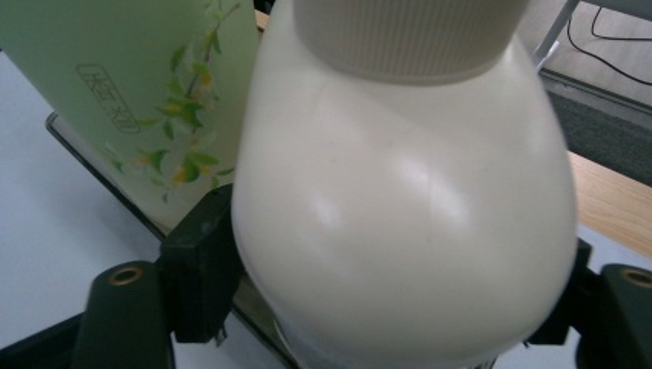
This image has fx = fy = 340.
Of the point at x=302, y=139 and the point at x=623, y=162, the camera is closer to the point at x=302, y=139.
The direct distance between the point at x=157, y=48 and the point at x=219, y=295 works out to 66 millimetres.
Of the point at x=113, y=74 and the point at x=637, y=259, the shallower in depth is the point at x=113, y=74.
